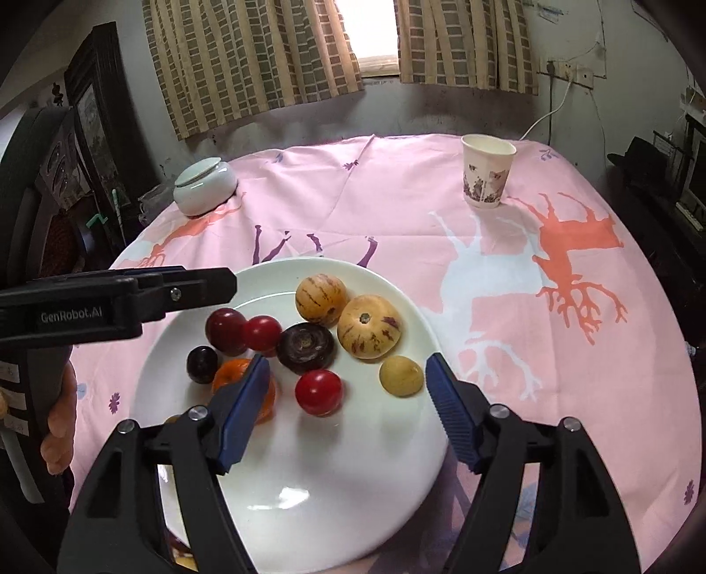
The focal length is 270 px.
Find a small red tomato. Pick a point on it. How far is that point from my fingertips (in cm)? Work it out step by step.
Where the fingertips would meet: at (351, 363), depth ≈ 12.9 cm
Small red tomato: at (320, 389), depth ≈ 16.0 cm
Forward = object depth - fingertip depth = 16.0 - 12.9 = 3.1 cm
Right of the fingertips ≈ -1.9 cm
Down from the fingertips ≈ 2.6 cm
Distance = √(forward² + right² + down²) = √(3.1² + (-1.9)² + 2.6²) = 4.5 cm
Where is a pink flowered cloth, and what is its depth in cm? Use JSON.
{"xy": [542, 301], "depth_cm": 19.5}
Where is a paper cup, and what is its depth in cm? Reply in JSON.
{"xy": [489, 156], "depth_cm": 25.2}
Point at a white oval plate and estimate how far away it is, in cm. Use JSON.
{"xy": [317, 493], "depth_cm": 13.5}
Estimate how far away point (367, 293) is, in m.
0.215
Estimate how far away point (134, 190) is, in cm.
115.5
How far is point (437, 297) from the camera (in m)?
0.229
